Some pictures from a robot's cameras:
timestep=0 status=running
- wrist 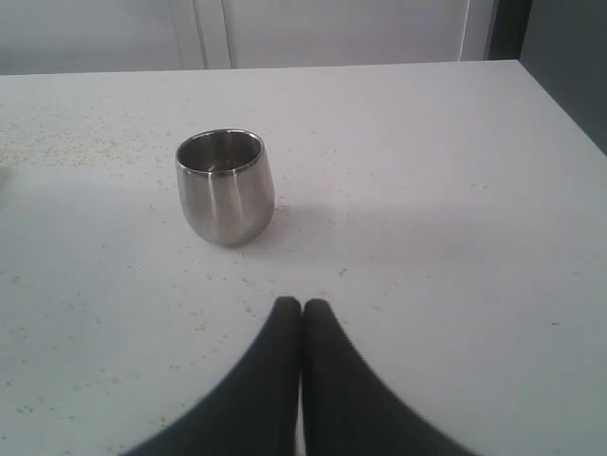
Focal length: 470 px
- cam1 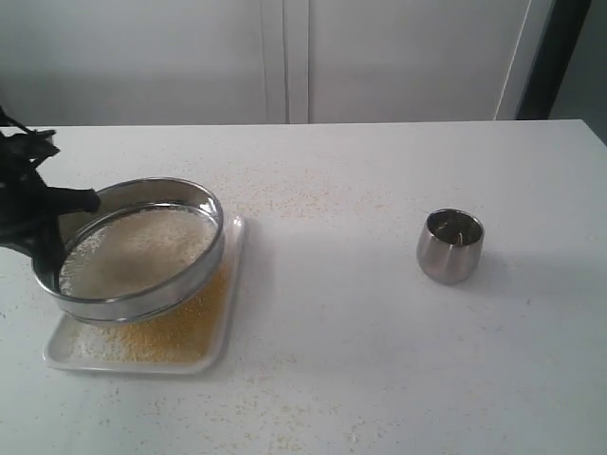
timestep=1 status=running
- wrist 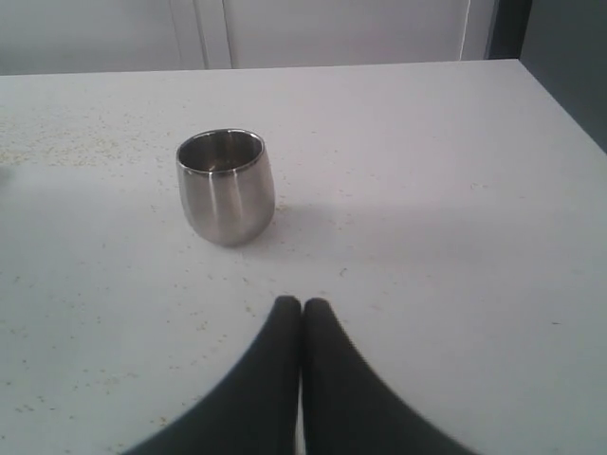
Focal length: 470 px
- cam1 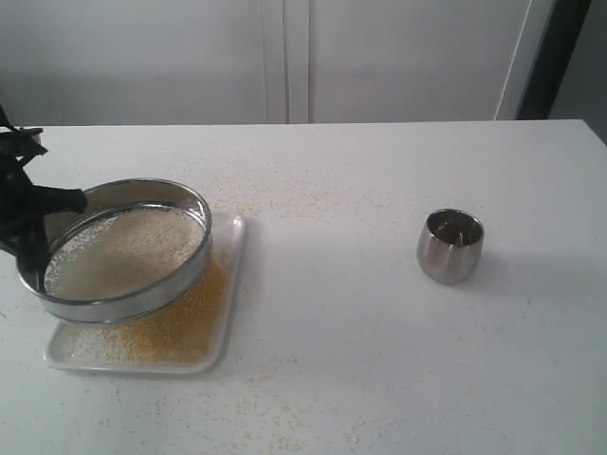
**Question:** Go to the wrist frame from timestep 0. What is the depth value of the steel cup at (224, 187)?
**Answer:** approx. 35.2 centimetres

